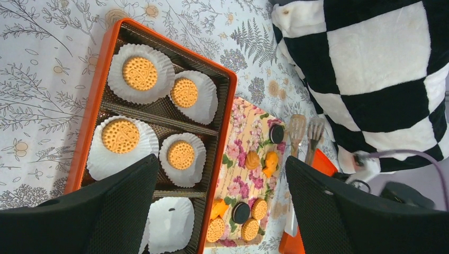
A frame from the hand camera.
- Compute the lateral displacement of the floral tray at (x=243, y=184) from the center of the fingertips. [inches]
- Right: 1.6 inches.
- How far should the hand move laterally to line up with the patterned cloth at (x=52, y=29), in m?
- Left: 0.204 meters.
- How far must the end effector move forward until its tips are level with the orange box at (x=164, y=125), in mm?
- 146 millimeters.
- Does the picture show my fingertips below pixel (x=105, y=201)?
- No.
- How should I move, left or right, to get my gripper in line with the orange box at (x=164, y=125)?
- Left.
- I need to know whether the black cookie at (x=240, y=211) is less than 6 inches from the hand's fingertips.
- No.
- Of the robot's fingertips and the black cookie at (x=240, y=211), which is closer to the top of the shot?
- The robot's fingertips.
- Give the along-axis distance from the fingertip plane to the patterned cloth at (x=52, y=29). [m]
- 0.181 meters.
